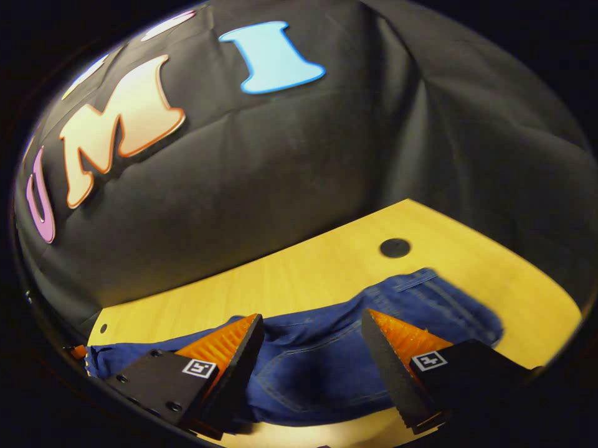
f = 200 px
point 244,306 observed depth = 0.306 m
point 232,268 observed depth = 0.438 m
3D distance between point 194,320 and point 414,304 = 0.363 m
point 278,299 camera range = 0.299 m
z offset point 235,315 from point 414,304 = 0.105 m
measured depth of point 246,89 = 0.294 m
